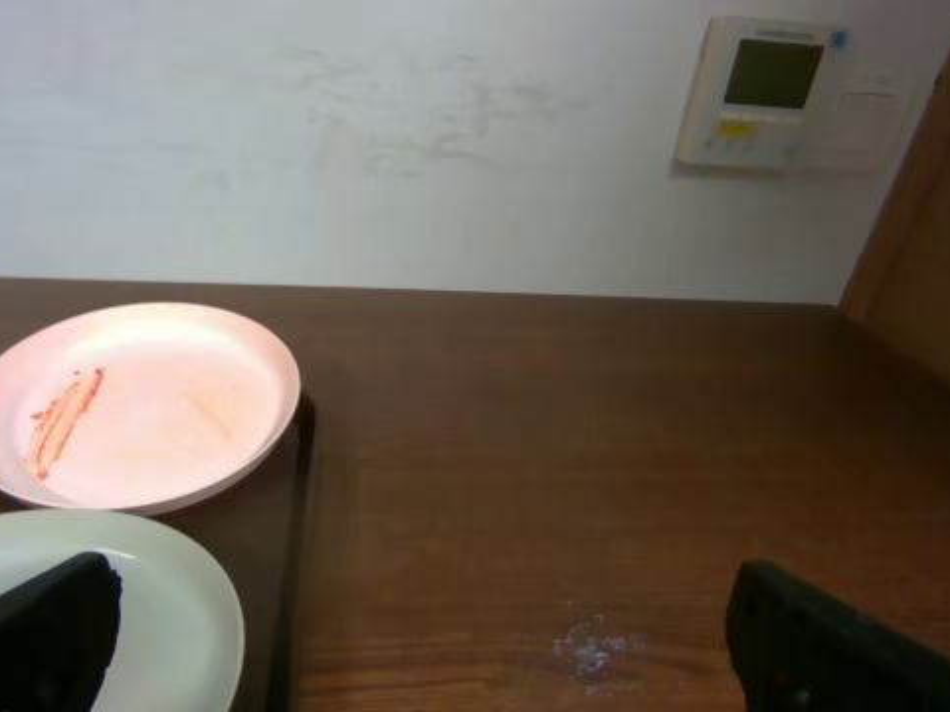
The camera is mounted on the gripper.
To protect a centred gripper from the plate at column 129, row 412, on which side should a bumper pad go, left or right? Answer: left
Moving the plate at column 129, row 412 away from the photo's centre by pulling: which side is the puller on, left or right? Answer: left
